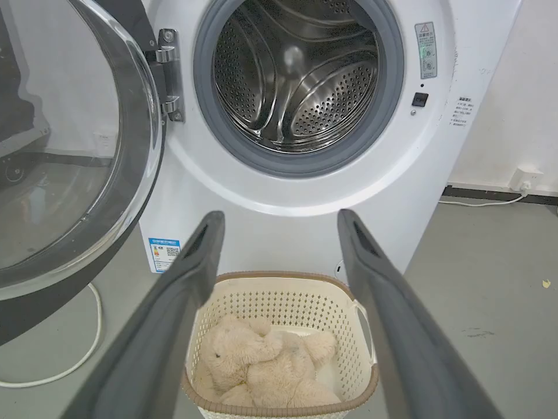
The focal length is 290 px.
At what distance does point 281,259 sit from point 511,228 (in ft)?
2.992

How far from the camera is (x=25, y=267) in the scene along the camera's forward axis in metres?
0.274

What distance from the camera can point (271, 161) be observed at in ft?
1.774

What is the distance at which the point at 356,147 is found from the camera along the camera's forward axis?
1.658 ft

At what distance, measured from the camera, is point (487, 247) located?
2.939 ft

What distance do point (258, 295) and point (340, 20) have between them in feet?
2.246

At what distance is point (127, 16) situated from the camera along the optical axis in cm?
33.0

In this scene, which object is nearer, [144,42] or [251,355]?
[144,42]

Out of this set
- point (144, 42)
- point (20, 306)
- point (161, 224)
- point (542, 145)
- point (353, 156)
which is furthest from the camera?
point (542, 145)

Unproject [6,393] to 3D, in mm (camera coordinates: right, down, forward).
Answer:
(-478, 323, 486)

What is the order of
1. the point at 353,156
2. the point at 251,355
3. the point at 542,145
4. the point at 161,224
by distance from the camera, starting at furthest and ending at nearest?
the point at 542,145
the point at 161,224
the point at 353,156
the point at 251,355

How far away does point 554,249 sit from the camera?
0.900 metres

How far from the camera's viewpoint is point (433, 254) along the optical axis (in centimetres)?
85.9

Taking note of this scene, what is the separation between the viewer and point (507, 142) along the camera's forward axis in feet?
3.298

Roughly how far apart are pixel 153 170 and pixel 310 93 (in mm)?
592

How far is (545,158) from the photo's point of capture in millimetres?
1033

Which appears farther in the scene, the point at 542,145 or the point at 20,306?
the point at 542,145

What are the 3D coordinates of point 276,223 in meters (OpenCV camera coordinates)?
(-0.005, 0.028, 0.586)

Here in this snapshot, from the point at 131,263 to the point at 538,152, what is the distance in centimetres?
145.3

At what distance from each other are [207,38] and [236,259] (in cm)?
43.6

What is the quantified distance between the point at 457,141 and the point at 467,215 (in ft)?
2.343

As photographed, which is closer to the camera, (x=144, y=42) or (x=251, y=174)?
(x=144, y=42)

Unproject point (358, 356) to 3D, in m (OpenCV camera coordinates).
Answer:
(0.133, 0.245, 0.472)
